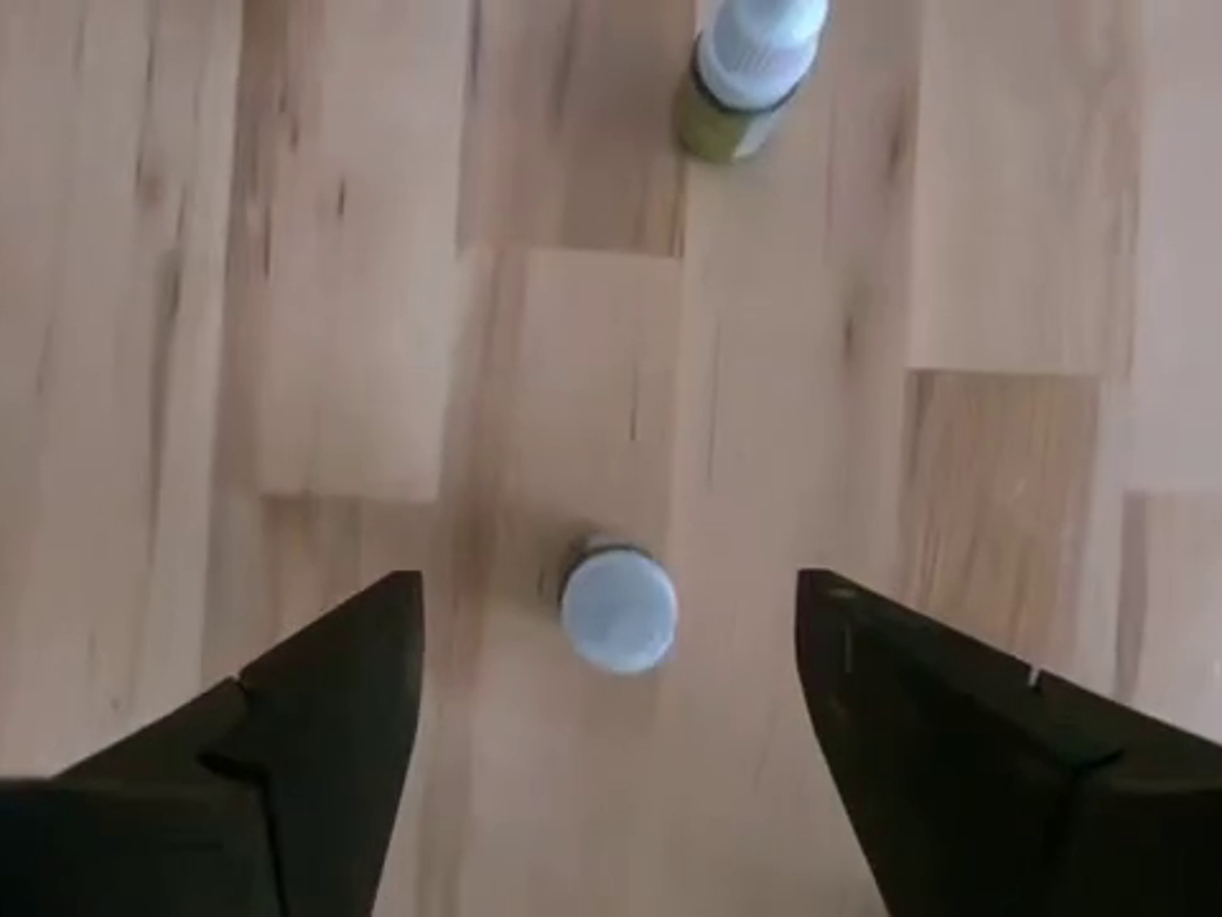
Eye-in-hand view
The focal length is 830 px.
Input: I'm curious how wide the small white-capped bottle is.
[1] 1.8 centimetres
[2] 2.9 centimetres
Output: 1
